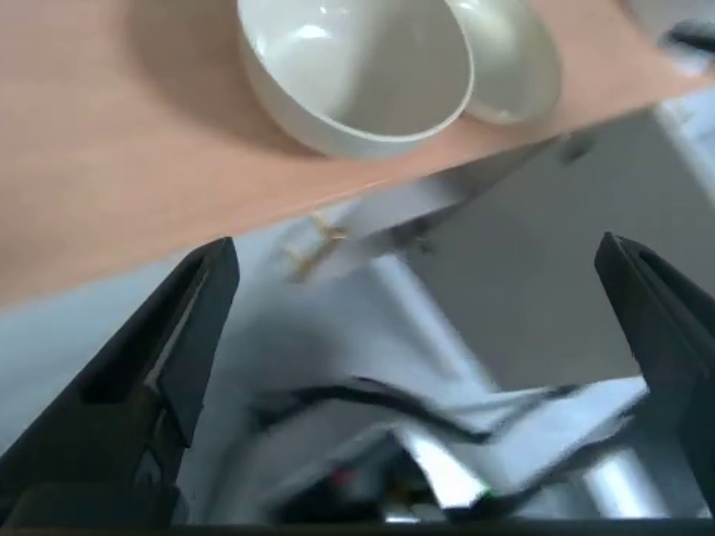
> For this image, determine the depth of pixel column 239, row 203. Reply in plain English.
The depth is 0.276 meters.
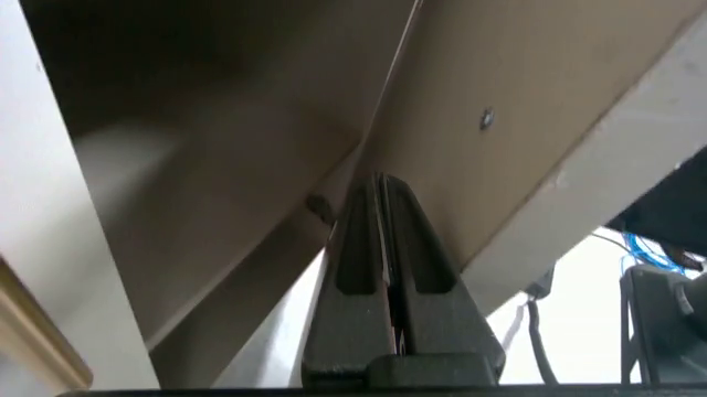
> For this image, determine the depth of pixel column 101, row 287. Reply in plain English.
The depth is 0.168 meters.
